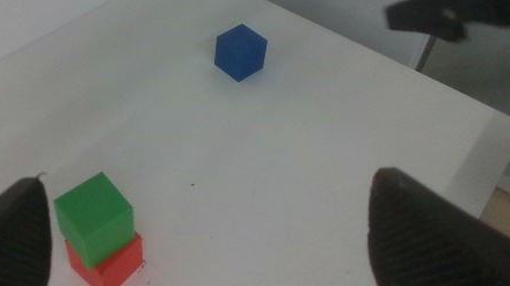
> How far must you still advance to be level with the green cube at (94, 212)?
The green cube at (94, 212): 276 mm.
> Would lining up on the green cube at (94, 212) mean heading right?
no
